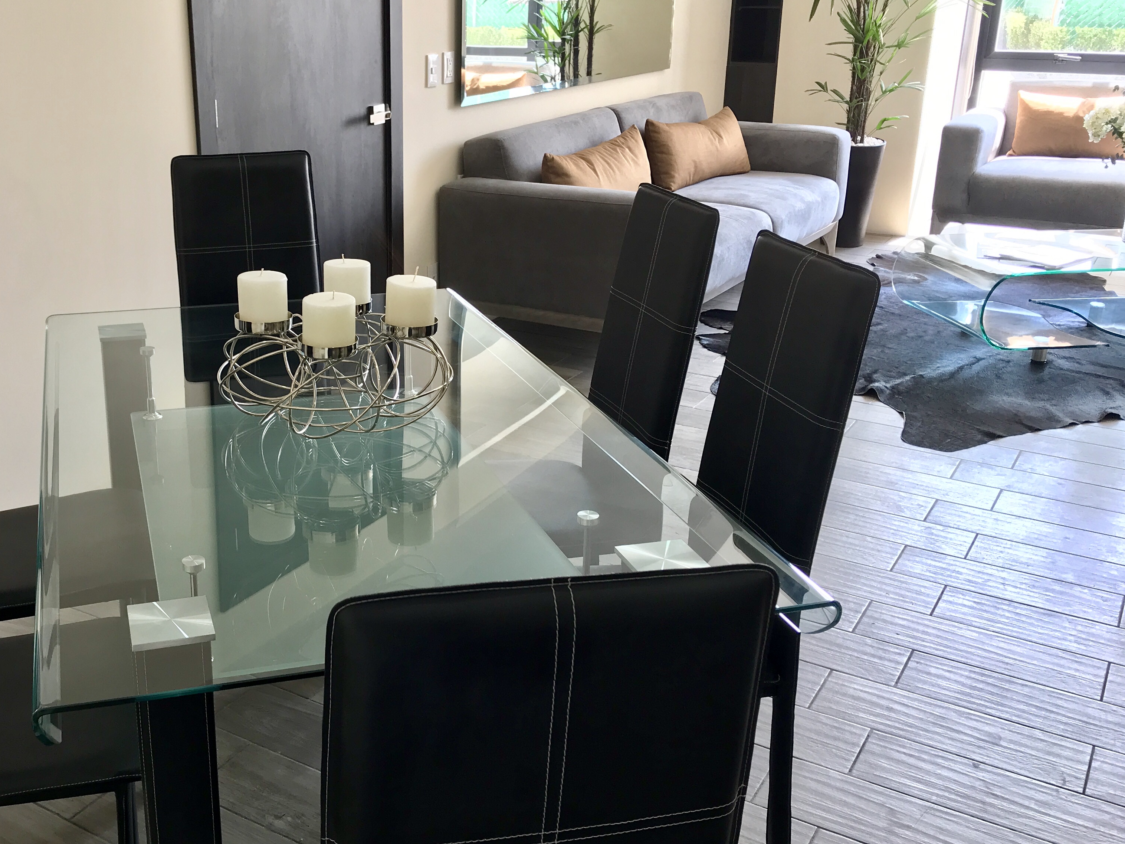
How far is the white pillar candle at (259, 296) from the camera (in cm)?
193.3
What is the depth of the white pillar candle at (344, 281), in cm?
194.8
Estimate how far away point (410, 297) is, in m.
1.799
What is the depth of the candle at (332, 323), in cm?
174.0
